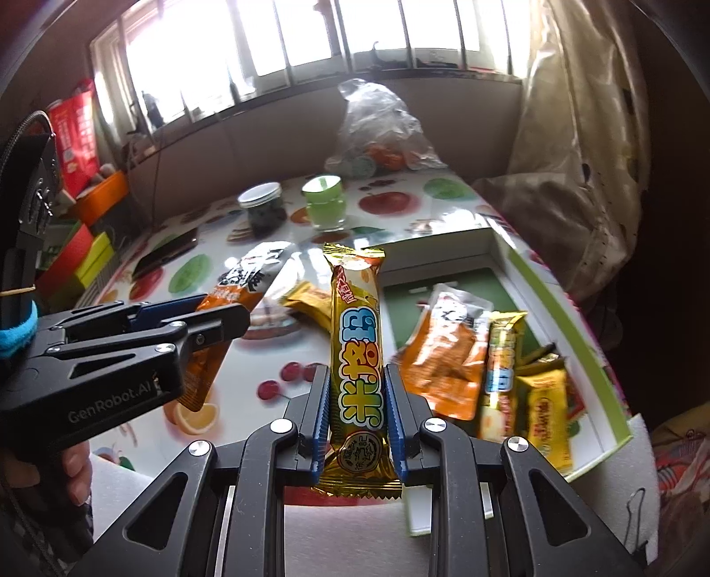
Say the depth of the point at x=195, y=156.

0.537 m

The point at x=474, y=396 is how far from the camera?

0.151 m

The point at x=325, y=332 — depth?

0.245 m

